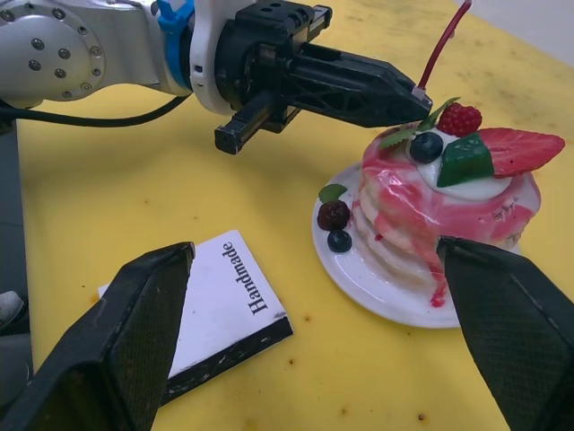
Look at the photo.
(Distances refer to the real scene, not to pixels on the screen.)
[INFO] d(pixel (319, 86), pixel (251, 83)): 0.038 meters
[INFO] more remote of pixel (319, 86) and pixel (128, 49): Pixel (128, 49)
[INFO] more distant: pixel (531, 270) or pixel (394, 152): Pixel (394, 152)
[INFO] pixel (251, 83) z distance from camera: 0.186 meters
